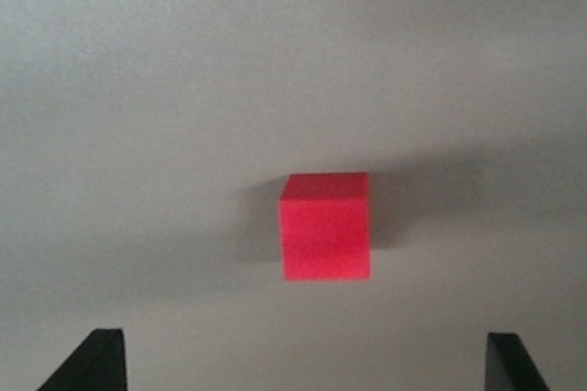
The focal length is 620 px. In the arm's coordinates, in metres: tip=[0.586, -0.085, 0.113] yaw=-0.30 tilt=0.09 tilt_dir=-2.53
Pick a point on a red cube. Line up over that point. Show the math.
Red cube: at (323, 206)
Going straight down, the gripper lands at: (326, 272)
Error right in the picture ≈ 0.000 m
Error up in the picture ≈ 0.027 m
Picture right, in the arm's axes = (cos(yaw), sin(yaw)) = (cos(-0.30), sin(-0.30)) = (0.955, -0.296)
Picture up, in the arm's axes = (-sin(yaw), cos(yaw)) = (0.296, 0.955)
Move = error right × picture right + error up × picture up = 0.000 × (0.955, -0.296) + 0.027 × (0.296, 0.955) = (0.008, 0.026) m
Target = tip + move = (0.586, -0.085) + (0.008, 0.026) = (0.594, -0.059) m
Length of the move = √(0.008² + 0.026²) = 0.027 m
Already lined up (within 0.02 m)? 0.027 ≥ 0.02, so no
